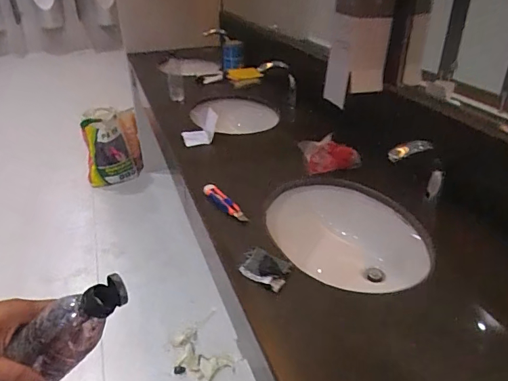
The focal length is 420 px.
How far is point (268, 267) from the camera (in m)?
0.804
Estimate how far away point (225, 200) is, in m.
1.012
